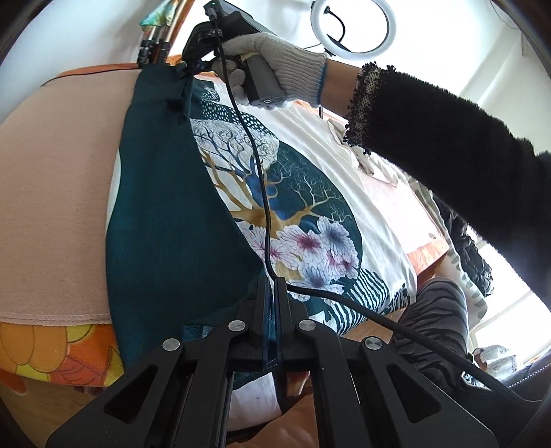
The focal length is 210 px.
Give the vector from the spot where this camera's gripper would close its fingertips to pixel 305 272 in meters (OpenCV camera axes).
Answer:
(0.029, 0.002, 0.041)

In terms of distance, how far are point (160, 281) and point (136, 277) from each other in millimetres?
16

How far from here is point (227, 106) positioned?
0.306 meters

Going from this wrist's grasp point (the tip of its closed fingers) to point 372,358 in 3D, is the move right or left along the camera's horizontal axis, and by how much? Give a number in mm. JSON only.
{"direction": "right", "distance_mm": 34}

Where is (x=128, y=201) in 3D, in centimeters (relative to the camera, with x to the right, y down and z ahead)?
(-10.4, -2.0, 13.0)

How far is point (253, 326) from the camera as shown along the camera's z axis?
7.6 cm

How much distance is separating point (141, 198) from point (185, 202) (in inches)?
1.38

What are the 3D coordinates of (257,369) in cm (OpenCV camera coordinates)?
(-0.5, 5.0, 6.4)

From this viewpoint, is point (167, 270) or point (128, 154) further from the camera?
point (128, 154)

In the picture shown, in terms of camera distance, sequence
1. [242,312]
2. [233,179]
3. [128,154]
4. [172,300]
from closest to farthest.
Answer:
[242,312]
[172,300]
[128,154]
[233,179]

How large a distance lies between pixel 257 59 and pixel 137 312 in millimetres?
253

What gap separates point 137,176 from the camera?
0.145 m

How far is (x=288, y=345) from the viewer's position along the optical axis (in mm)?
69

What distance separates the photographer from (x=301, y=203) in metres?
0.232

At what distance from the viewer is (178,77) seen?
0.955ft

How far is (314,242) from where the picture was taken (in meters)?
0.200

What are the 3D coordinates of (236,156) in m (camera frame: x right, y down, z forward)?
(-0.040, -0.083, 0.234)

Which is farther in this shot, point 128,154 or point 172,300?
point 128,154

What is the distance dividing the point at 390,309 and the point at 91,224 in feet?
1.083

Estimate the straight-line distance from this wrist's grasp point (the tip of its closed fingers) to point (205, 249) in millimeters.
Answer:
51

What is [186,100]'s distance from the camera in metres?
0.243

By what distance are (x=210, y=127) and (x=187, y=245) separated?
185 millimetres

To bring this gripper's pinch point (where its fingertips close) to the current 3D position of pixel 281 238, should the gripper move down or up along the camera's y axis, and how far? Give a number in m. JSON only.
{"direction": "up", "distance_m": 0.026}

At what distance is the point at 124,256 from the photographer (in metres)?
0.110

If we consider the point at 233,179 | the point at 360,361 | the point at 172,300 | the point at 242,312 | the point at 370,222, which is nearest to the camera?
the point at 360,361

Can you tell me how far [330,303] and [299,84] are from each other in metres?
0.205
